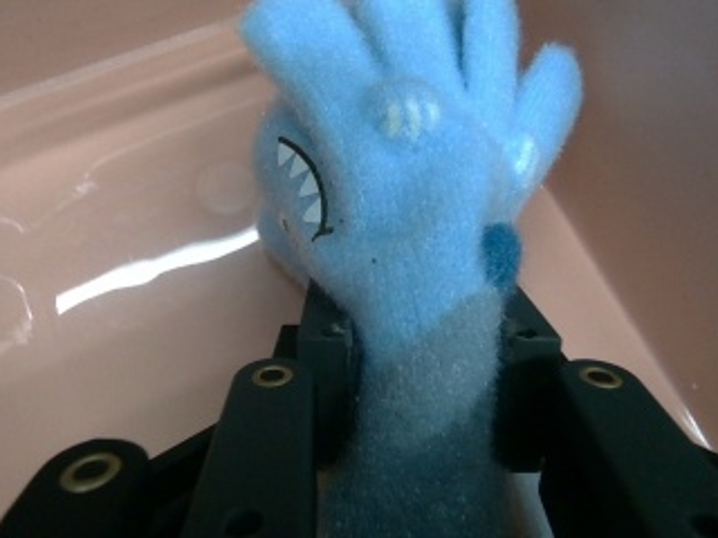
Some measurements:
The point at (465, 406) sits 7.5 centimeters from the camera.
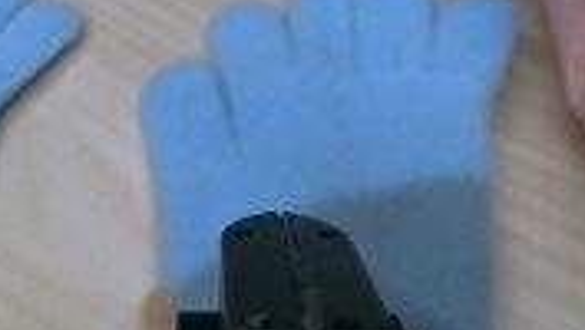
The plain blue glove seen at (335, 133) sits 16.8 centimeters from the camera.
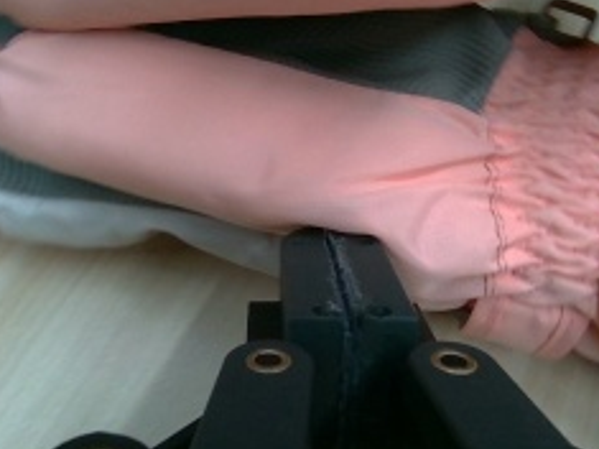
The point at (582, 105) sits 11.2 centimeters from the camera.
